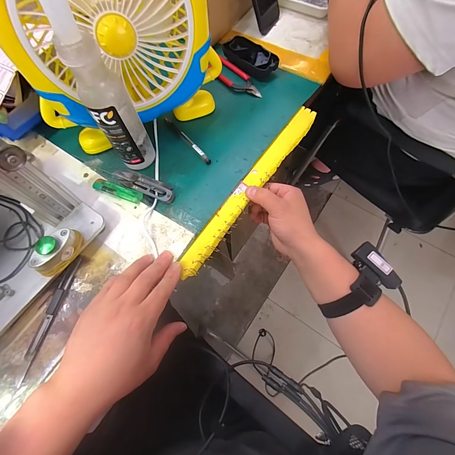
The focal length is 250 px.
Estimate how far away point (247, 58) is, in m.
0.464
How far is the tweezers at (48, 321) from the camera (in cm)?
31.6
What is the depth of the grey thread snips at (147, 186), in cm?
37.7
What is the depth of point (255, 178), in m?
0.369
